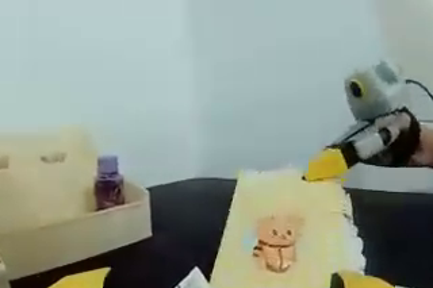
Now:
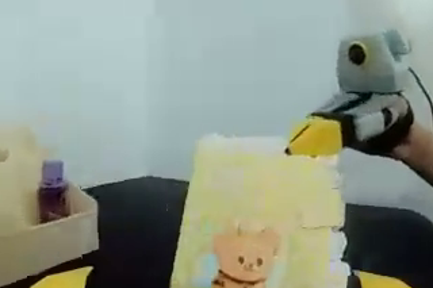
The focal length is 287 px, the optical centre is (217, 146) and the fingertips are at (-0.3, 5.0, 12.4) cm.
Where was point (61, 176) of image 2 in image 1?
[116, 170]
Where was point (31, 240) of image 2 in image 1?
[88, 225]
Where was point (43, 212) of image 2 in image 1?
[99, 202]
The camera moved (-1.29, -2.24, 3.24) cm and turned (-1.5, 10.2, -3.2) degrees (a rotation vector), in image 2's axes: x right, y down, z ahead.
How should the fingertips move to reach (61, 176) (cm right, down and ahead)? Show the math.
In image 1: (116, 170)
Lens distortion: too large to triangulate
Estimated depth ≈ 29.2 cm
Right of the camera ≈ -17.7 cm
Down from the camera ≈ 3.5 cm
Offset = (right, down, depth) − fingertips = (-17.7, 3.5, 29.2) − (-0.3, 5.0, 12.4) = (-17.4, -1.5, 16.8) cm
If I closed now, would that point be between the fingertips? no
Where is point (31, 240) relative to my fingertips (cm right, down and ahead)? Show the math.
In image 1: (88, 225)
Lens distortion: too large to triangulate
Estimated depth ≈ 23.3 cm
Right of the camera ≈ -18.6 cm
Down from the camera ≈ 9.4 cm
Offset = (right, down, depth) − fingertips = (-18.6, 9.4, 23.3) − (-0.3, 5.0, 12.4) = (-18.3, 4.4, 10.9) cm
If I closed now, would that point be between the fingertips? no
